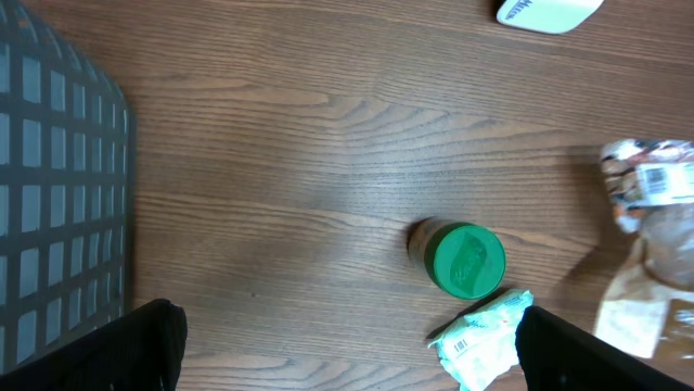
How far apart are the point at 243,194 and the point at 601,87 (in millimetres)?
419

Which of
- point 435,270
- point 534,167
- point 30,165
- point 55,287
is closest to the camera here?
point 30,165

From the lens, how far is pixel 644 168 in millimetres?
321

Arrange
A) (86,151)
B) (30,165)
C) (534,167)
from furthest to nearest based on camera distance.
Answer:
(534,167) → (86,151) → (30,165)

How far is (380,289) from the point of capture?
0.381 meters

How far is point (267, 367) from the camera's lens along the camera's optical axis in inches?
14.69

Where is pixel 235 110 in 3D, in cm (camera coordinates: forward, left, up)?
(36.3, 11.7, 8.9)

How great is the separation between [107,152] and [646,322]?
534 millimetres

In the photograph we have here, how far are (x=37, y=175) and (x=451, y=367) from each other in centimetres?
38.8

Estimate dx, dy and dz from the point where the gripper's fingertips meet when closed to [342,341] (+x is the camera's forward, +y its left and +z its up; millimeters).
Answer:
(284, 6, -122)

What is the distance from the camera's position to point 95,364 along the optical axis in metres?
0.066

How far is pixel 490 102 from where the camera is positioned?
1.273 ft

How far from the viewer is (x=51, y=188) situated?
20.8 cm

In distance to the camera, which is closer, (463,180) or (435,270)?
(435,270)

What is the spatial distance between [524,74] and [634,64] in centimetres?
13.6

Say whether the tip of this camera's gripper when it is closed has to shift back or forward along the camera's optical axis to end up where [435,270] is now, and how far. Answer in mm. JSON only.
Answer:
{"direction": "forward", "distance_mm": 205}

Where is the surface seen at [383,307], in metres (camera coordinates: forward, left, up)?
(0.382, -0.037, -0.121)

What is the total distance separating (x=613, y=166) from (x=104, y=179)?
0.463m

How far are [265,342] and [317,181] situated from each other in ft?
0.587

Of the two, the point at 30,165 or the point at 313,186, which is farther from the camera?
the point at 313,186

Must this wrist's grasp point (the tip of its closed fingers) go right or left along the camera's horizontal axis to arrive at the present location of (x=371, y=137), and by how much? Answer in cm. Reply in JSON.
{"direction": "right", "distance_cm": 2.5}

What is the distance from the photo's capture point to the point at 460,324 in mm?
374

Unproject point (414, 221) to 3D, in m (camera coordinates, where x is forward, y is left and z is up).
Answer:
(0.383, -0.071, -0.026)

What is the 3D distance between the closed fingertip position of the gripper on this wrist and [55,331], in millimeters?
227

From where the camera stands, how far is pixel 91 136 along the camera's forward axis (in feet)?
0.832

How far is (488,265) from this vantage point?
0.304 meters

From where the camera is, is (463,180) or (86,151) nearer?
(86,151)
